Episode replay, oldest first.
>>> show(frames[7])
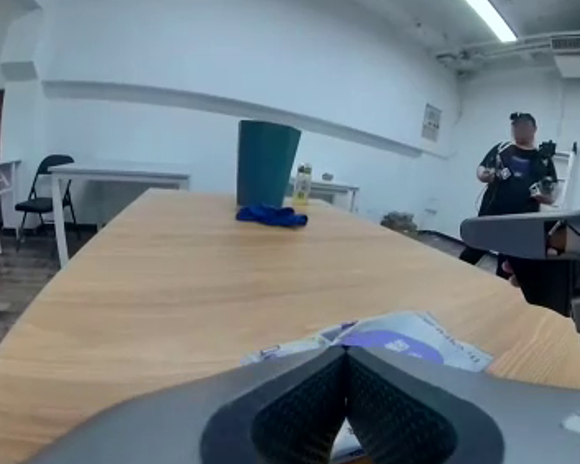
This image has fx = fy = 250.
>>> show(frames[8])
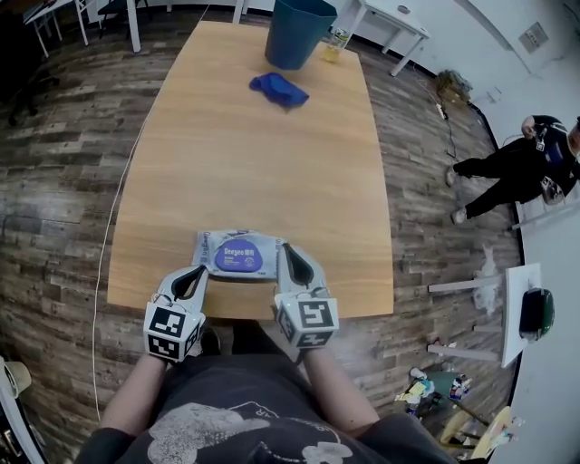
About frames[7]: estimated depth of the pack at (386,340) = 0.20 m
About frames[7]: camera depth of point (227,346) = 0.23 m
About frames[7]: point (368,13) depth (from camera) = 2.48 m
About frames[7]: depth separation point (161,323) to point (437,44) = 2.51 m
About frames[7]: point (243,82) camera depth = 2.39 m
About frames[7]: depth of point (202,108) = 2.43 m
